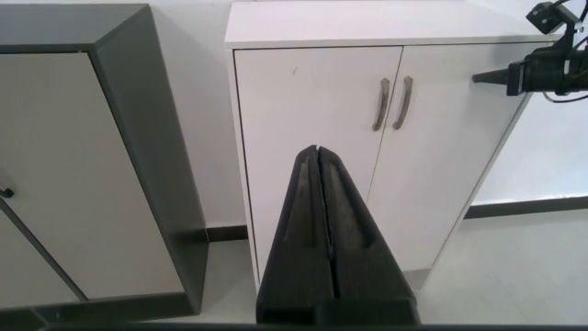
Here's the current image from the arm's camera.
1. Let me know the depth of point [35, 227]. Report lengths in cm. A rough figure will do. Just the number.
62
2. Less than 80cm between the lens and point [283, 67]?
yes
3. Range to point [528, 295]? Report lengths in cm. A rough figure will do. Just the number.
107
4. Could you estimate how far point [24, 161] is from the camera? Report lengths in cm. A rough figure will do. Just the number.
52
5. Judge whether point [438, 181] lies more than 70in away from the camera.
no
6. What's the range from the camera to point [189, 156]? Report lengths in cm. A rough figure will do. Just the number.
89
